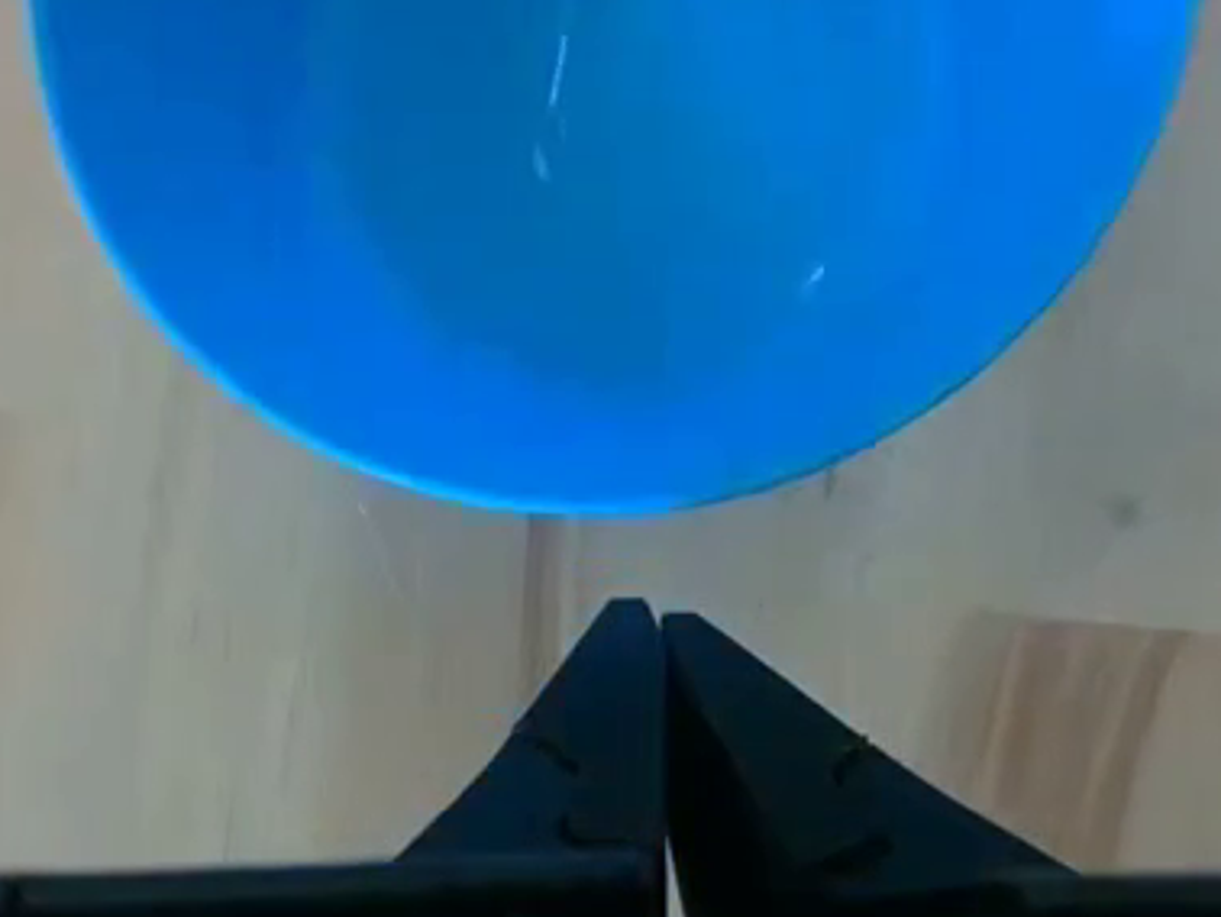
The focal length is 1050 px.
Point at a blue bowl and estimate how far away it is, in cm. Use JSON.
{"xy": [599, 175], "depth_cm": 14.9}
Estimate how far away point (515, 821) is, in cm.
6.3
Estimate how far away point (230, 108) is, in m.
0.131
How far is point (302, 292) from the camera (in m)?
0.130
